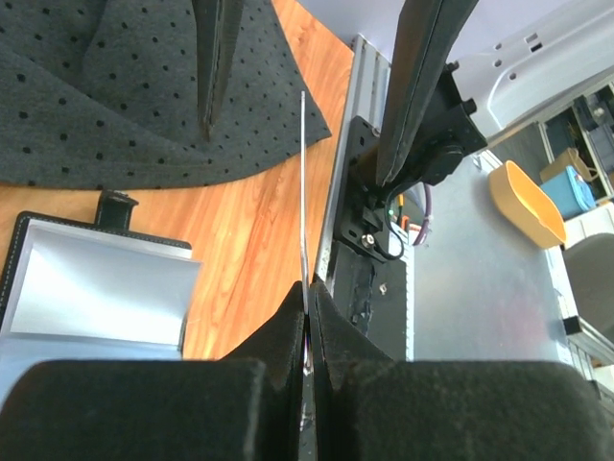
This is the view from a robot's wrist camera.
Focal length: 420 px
### Of the spot at pixel <148, 238> and the spot at pixel <524, 300>, which is a longer way from the camera?
The spot at pixel <524, 300>

### How far from the camera would you say the spot at pixel <80, 147> is (mm)?
267 millimeters

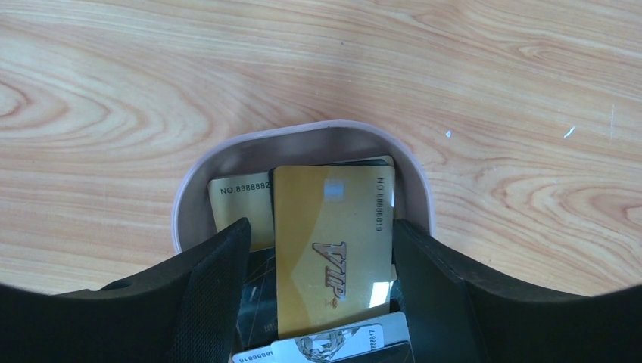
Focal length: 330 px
### Of the spot at pixel <191, 277> and the spot at pixel <493, 195>, which is a longer way from the camera?
The spot at pixel <493, 195>

### How far from the camera would you say the spot at pixel <406, 127> is (mm)?
164 millimeters

